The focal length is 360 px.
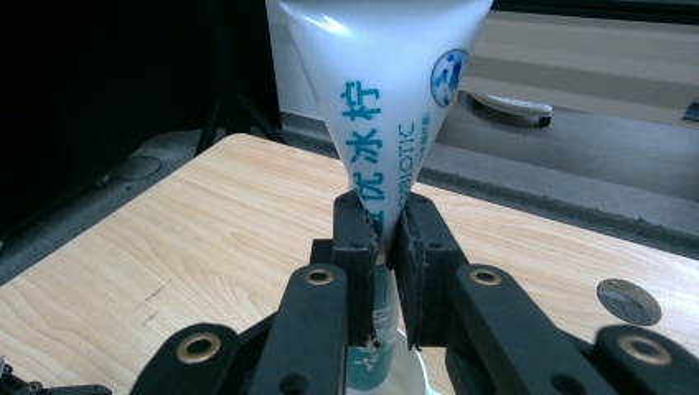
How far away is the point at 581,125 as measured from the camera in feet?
5.729

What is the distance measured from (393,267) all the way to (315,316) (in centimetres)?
4.6

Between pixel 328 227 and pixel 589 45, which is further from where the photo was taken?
pixel 589 45

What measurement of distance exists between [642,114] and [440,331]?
4.671ft

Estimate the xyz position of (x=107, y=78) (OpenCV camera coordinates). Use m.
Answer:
(-0.847, -0.420, 1.251)

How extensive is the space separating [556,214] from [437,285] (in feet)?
4.648

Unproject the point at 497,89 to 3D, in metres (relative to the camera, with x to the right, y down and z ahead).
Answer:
(0.540, -0.392, 1.300)

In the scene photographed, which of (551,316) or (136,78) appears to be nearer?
(551,316)

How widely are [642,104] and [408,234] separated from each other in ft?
4.608

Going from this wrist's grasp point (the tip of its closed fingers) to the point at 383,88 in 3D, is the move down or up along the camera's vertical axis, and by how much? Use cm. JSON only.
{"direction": "up", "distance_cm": 2.7}

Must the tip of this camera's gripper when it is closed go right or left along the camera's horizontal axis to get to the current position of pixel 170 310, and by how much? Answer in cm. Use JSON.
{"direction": "left", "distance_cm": 17.6}

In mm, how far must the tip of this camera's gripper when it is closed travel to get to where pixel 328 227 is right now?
302

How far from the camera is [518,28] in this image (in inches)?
45.15

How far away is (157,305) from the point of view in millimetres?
338

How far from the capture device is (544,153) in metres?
1.572

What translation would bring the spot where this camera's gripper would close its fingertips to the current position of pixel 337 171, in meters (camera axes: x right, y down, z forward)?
(-0.025, -0.041, 0.384)

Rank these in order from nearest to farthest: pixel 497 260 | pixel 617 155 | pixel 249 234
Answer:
pixel 497 260 < pixel 249 234 < pixel 617 155

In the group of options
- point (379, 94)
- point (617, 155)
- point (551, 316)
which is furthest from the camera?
point (617, 155)

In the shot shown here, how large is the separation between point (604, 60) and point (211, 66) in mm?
1295

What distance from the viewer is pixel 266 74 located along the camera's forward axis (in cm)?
143.7

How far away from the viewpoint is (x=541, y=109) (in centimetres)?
170.1

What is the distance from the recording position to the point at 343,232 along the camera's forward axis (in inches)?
3.24

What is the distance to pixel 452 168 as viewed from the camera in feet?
4.977

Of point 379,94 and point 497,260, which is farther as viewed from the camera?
point 497,260

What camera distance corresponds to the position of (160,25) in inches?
51.87

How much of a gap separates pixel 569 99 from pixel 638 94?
0.184m

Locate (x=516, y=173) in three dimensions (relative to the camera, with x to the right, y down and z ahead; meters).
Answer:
(0.693, -0.097, 1.474)
